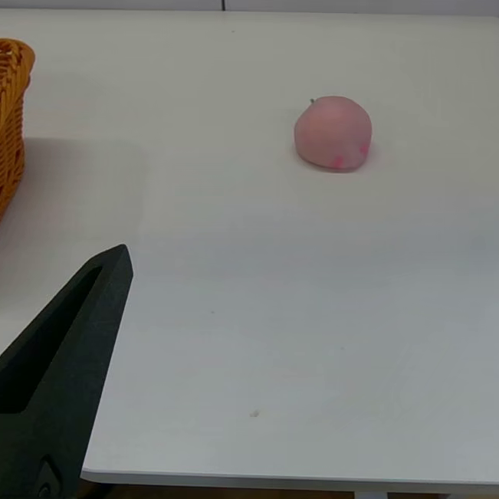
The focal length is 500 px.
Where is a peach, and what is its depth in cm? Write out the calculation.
Pixel: (333, 131)
Edge pixels: (294, 126), (371, 140)
Apparent size = √((371 - 294)² + (140 - 126)²) = 78 px
Physical size ≈ 6.5 cm
Depth = focal length × physical size / apparent size = 500 × 6.5 / 78 = 41.7 cm
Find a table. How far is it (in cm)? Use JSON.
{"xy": [273, 306], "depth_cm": 31.6}
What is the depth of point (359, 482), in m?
0.243
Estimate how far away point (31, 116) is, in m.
0.472
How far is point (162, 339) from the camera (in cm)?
29.8
